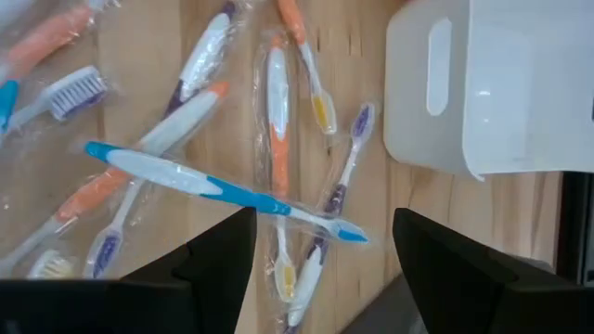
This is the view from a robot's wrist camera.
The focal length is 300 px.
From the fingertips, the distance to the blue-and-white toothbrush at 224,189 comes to 9 centimeters.
